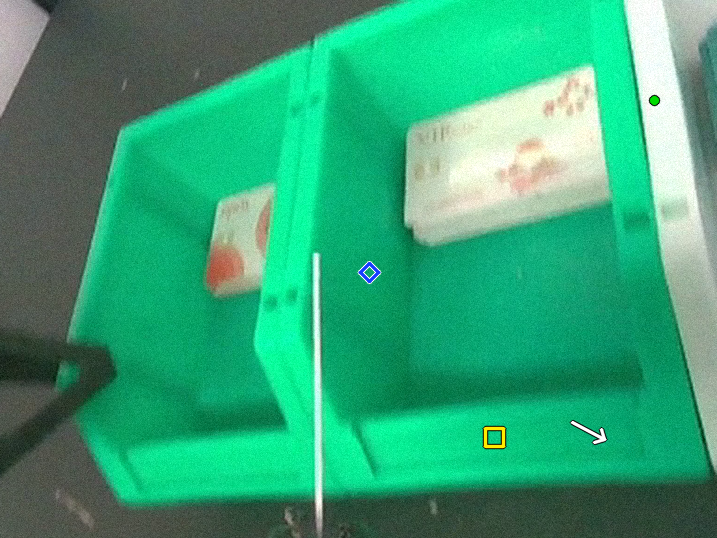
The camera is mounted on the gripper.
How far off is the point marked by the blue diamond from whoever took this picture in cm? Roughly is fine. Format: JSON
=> {"estimate_cm": 29}
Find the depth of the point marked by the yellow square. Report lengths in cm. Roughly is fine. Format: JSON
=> {"estimate_cm": 23}
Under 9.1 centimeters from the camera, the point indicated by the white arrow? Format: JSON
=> {"estimate": false}
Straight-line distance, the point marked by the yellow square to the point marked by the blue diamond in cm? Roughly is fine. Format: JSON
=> {"estimate_cm": 9}
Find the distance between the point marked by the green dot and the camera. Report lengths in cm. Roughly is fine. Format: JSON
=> {"estimate_cm": 22}
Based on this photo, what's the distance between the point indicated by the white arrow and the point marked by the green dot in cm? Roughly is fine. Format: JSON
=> {"estimate_cm": 10}
